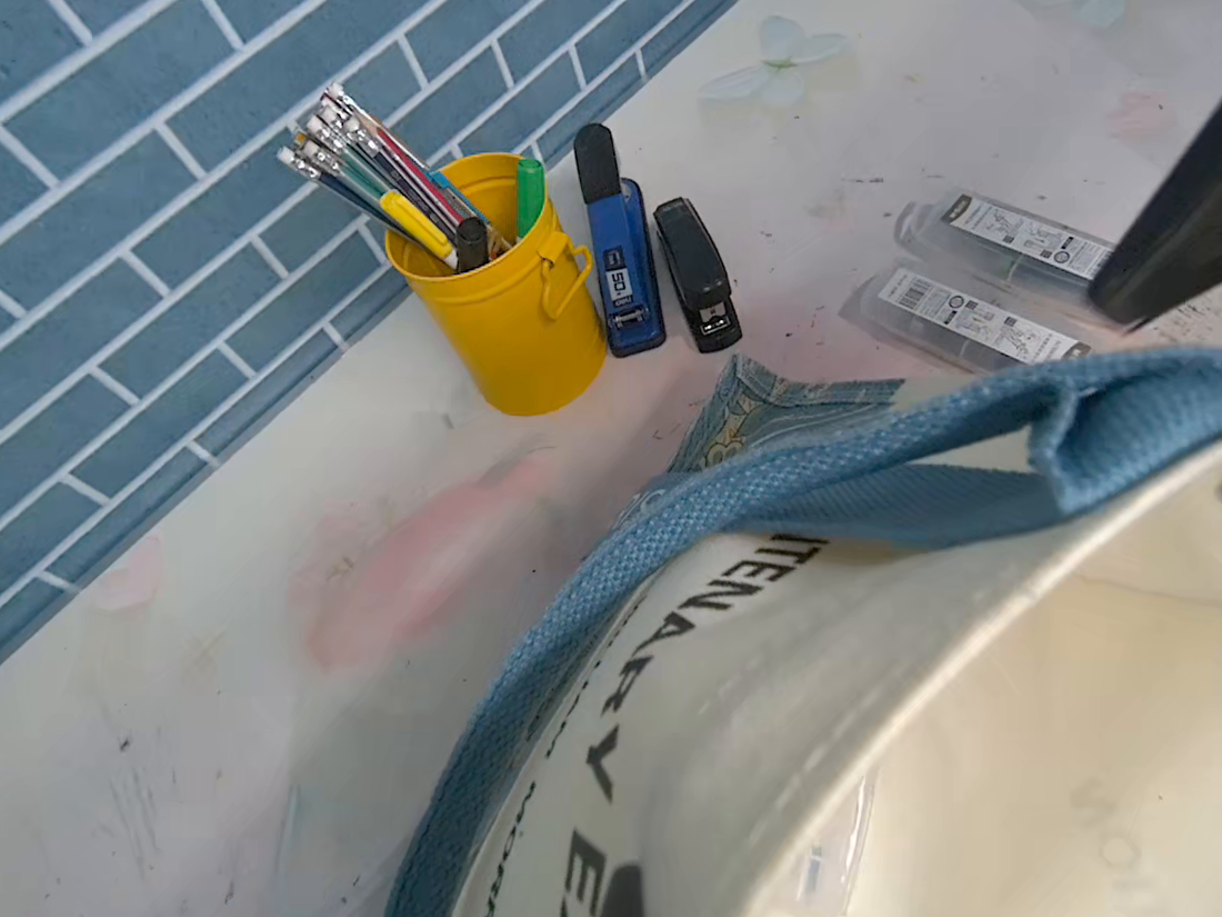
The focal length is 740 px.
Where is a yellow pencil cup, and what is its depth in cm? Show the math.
Pixel: (512, 311)
Opposite edges: (441, 329), (570, 240)
Size in pixels = √((570 - 441)² + (329 - 240)²) = 157 px
Physical size ≈ 8.7 cm
Distance from the camera = focal length · physical size / size in pixels = 740 · 8.7 / 157 = 41.0 cm
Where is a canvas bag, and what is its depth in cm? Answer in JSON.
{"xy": [1215, 738], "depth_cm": 20.0}
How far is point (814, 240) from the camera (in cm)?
49.7
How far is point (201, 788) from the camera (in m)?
0.41
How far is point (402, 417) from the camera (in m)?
0.51
